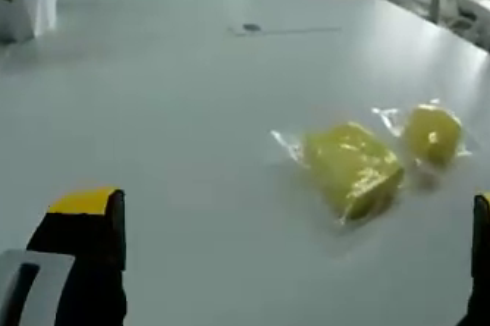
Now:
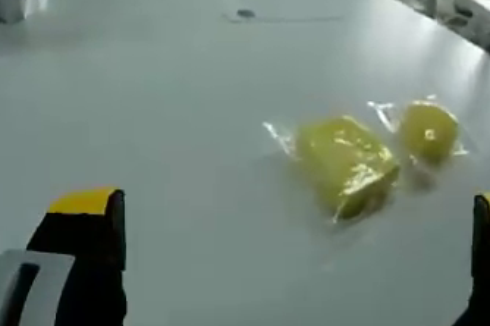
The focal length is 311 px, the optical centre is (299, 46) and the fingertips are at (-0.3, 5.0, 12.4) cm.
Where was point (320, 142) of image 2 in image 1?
[326, 148]
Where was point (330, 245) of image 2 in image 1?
[336, 248]
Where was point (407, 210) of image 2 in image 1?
[412, 211]
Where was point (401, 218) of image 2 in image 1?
[406, 219]
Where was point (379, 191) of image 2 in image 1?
[385, 193]
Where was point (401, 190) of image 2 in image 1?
[407, 191]
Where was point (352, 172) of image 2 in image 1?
[359, 176]
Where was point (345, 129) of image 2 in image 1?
[350, 135]
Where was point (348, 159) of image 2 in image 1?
[354, 163]
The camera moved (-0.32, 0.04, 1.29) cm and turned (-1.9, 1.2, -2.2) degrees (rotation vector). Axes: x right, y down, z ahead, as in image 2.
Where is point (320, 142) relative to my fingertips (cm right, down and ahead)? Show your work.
Same point in image 1: (326, 148)
Lens distortion: small
With the camera's turn undone = (326, 148) rotated by (1.9, -1.2, 2.2) degrees = (316, 137)
Disparity in y = 137 - 142 = -5 px, too small to triangulate
Depth ~ 28.2 cm
Right of the camera ~ 2.0 cm
Down from the camera ~ 9.0 cm
From the fingertips = (right, down, depth) - fingertips = (2.0, 9.0, 28.2) - (-0.3, 5.0, 12.4) = (2.3, 4.0, 15.8) cm
Between the fingers? no
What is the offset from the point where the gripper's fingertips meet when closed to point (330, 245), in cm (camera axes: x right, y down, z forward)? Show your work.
Same point in image 1: (336, 248)
Lens distortion: too large to triangulate
Depth ~ 22.2 cm
Right of the camera ~ 2.6 cm
Down from the camera ~ 16.8 cm
From the fingertips = (right, down, depth) - fingertips = (2.6, 16.8, 22.2) - (-0.3, 5.0, 12.4) = (2.9, 11.8, 9.8) cm
Between the fingers? no
